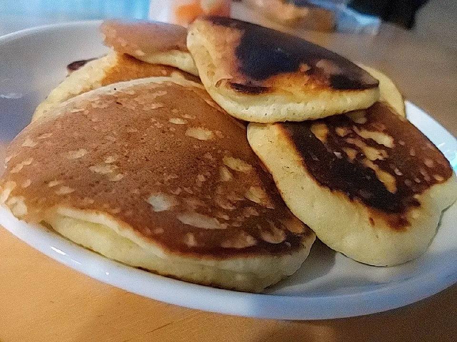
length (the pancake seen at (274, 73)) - 9 centimetres.
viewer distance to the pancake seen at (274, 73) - 30 centimetres.
